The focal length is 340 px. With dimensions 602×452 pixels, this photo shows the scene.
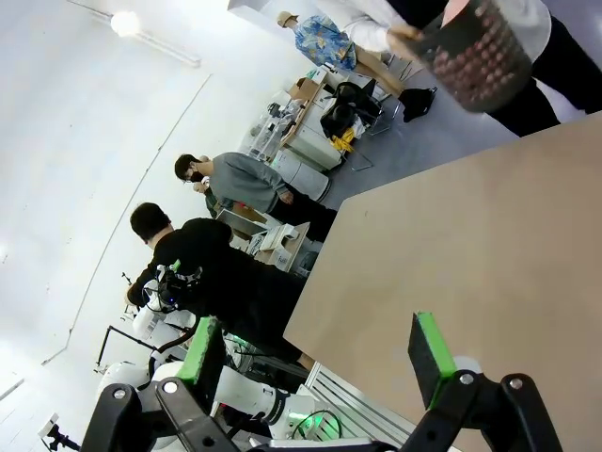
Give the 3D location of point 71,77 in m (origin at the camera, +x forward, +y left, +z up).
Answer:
(3.593, 3.226, 2.140)

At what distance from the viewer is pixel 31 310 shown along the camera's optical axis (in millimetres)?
3430

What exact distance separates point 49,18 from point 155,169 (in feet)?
10.305

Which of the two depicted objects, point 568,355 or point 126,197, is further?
point 126,197

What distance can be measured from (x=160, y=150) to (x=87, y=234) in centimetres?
149.4

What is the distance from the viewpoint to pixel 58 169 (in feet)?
11.868

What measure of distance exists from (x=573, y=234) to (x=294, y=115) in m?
4.384

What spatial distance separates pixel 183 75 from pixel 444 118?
358.9cm

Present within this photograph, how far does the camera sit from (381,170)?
11.120 ft

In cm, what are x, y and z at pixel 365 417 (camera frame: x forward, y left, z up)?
(81.5, -17.0, -50.3)

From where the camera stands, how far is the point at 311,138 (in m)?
4.266

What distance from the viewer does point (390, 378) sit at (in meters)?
0.626

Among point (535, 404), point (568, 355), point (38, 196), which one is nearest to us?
point (535, 404)

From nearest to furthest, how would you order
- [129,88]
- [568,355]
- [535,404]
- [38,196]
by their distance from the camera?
1. [535,404]
2. [568,355]
3. [38,196]
4. [129,88]

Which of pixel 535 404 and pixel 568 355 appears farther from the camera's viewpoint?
pixel 568 355

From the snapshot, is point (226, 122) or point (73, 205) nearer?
point (73, 205)

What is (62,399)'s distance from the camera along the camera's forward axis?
3427 millimetres

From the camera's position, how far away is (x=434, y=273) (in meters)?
0.671

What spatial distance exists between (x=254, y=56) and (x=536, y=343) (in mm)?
4912

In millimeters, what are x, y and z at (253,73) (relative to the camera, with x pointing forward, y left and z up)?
(4614, 727, 2324)

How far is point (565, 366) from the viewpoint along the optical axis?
0.321m

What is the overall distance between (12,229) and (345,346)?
184.95 inches

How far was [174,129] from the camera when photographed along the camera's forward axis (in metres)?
4.287
